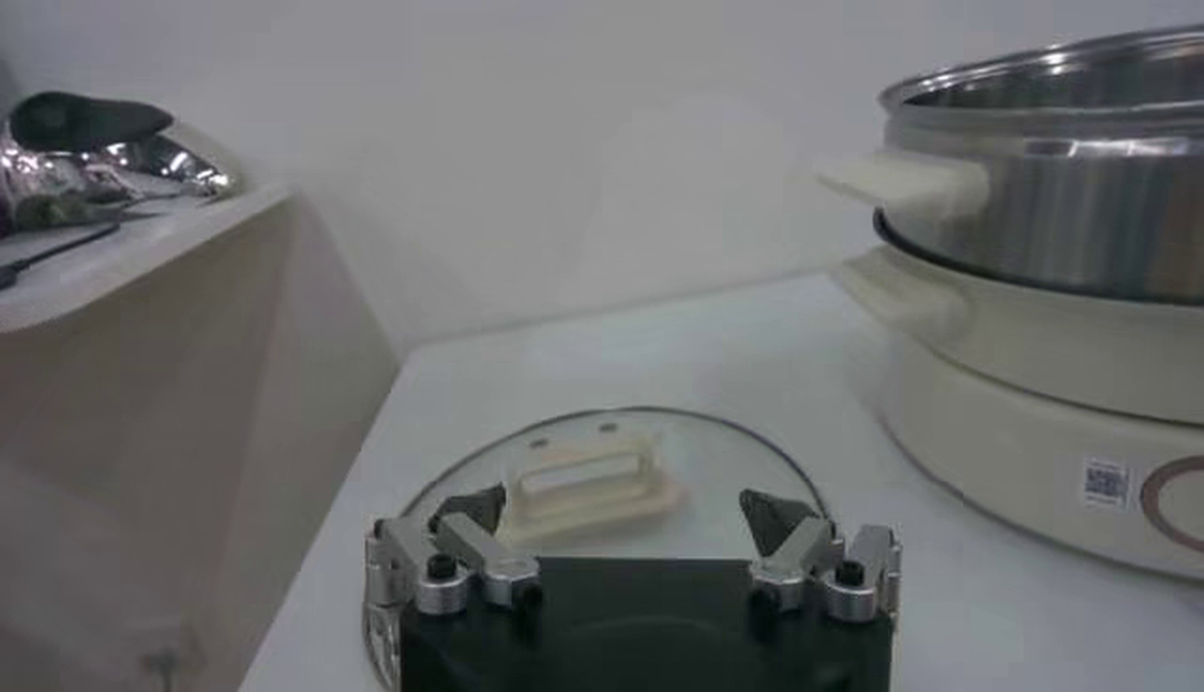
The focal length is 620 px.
Need to know how long the handle located at (913, 303) is before moving on. Tell me briefly.
That's around 7.4 cm.

